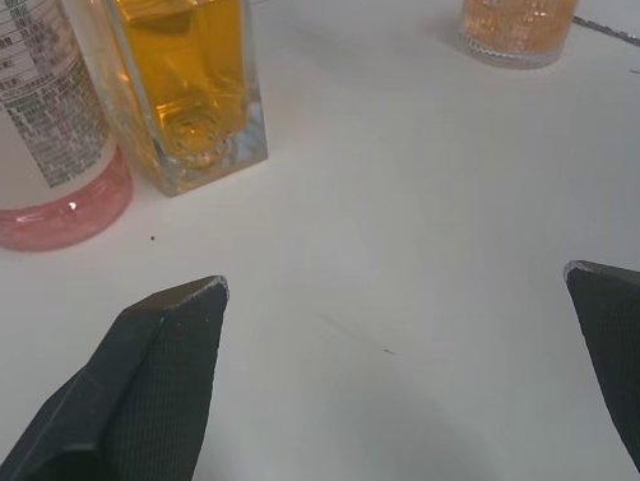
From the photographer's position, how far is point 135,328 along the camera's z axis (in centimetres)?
7.4

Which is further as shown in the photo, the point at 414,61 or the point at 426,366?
the point at 414,61

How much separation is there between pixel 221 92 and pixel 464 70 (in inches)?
6.35

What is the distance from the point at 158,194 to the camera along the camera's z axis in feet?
0.746

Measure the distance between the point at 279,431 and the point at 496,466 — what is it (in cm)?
6.3

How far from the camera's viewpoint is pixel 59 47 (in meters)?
0.167

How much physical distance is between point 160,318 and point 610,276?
0.074 m

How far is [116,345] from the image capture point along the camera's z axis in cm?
7.1

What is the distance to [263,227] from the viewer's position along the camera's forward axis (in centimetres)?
21.0

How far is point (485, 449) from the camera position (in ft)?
0.464

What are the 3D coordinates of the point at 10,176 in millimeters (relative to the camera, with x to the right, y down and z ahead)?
(-110, -23, 185)

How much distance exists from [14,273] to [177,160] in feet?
0.248

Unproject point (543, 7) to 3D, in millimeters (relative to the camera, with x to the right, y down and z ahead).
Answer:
(129, -135, 279)

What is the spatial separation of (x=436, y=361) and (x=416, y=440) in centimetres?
2.8

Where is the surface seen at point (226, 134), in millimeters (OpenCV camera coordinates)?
(-40, -46, 222)

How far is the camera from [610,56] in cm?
30.5

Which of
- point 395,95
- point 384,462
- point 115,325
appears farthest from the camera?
point 395,95

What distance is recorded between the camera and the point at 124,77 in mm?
192

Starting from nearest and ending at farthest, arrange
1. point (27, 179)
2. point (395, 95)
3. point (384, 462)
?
point (384, 462) → point (27, 179) → point (395, 95)

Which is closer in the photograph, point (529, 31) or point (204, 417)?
point (204, 417)

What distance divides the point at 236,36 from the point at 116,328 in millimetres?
153

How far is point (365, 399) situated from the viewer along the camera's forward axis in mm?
155

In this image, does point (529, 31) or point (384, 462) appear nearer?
point (384, 462)
